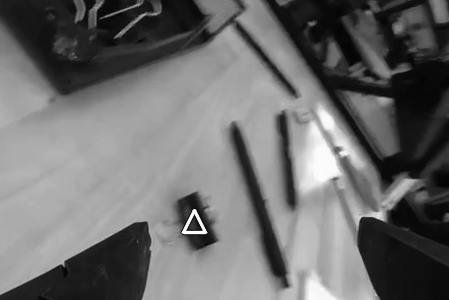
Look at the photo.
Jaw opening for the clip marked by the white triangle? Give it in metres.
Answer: 0.016 meters
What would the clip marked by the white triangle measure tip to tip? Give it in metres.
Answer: 0.032 meters
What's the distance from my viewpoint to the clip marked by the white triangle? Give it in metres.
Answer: 0.197 meters
